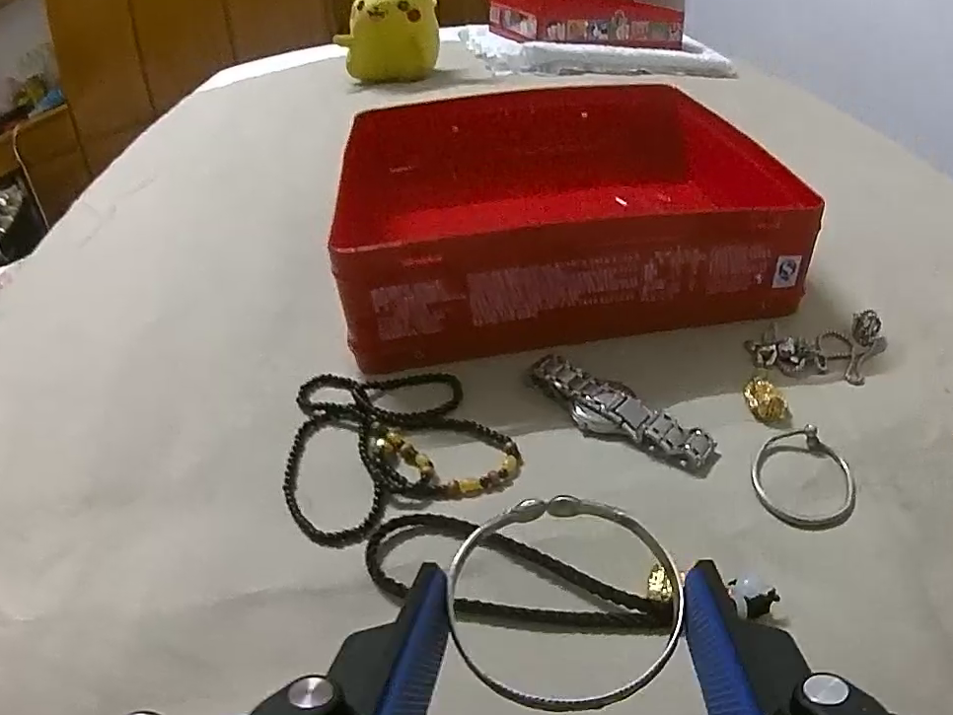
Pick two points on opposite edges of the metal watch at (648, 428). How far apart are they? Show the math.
Real span ≈ 9.1 cm
Opposite edges: (530, 376), (717, 458)
Apparent span = √((717 - 530)² + (458 - 376)²) = 204 px
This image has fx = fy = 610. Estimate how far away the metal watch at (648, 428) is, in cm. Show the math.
Distance from the camera = focal length · real span / apparent span = 610 · 9.1 / 204 = 27.2 cm
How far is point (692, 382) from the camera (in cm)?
28.0
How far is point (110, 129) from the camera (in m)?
1.615
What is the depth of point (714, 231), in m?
0.272
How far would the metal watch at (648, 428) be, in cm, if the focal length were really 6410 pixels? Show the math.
Distance from the camera = focal length · real span / apparent span = 6410 · 9.1 / 204 = 285.9 cm
